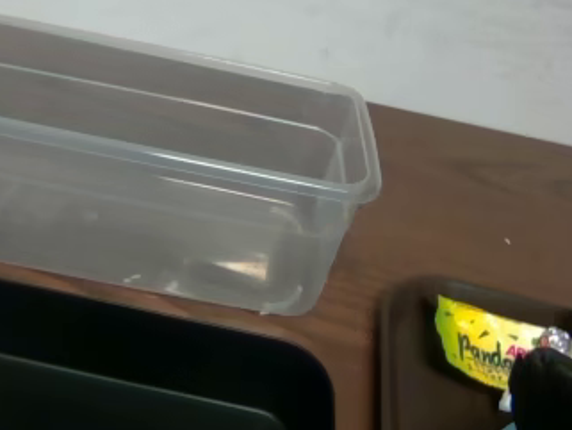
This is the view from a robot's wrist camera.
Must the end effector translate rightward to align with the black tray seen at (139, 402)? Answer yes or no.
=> No
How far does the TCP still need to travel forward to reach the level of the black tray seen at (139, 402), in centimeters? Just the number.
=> 12.3
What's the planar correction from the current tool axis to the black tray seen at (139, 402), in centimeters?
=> 4.8 to the left / 14.0 down
